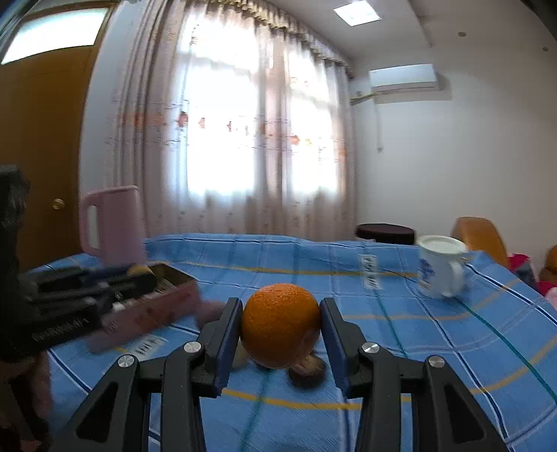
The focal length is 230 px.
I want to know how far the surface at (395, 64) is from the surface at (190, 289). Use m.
3.021 meters
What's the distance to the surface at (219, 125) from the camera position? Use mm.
1331 millimeters
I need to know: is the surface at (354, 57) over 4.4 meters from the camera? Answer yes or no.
No
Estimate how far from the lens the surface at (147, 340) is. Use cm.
23.2 centimeters
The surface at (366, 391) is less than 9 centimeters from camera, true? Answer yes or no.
Yes
